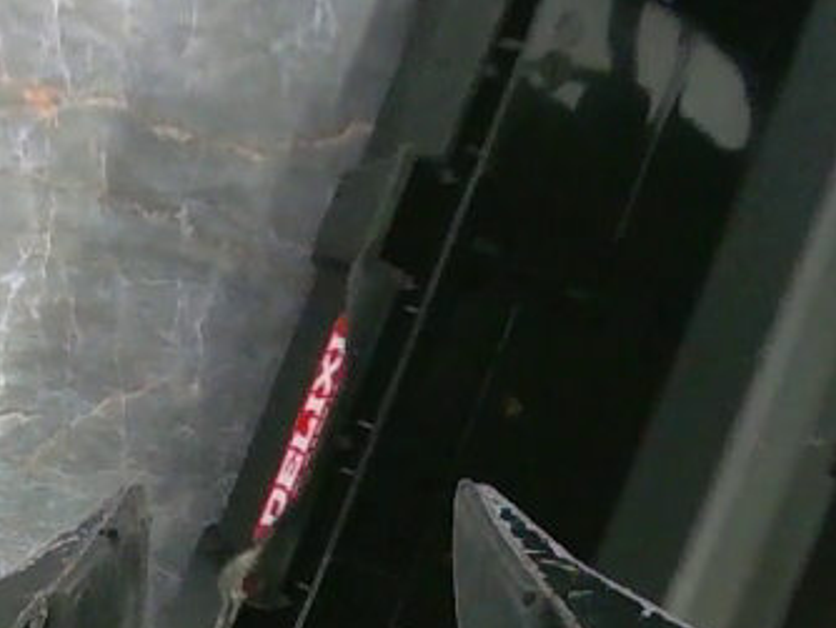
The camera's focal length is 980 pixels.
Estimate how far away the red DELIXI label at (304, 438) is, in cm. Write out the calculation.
Actual span ≈ 5.4 cm
Opposite edges: (266, 535), (347, 330)
Span in pixels = √((347 − 266)² + (535 − 330)²) = 220 px
Depth = focal length × actual span / span in pixels = 980 × 5.4 / 220 = 24.1 cm
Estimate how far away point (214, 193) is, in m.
0.33
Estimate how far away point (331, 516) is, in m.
0.24
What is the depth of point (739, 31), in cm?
34.9
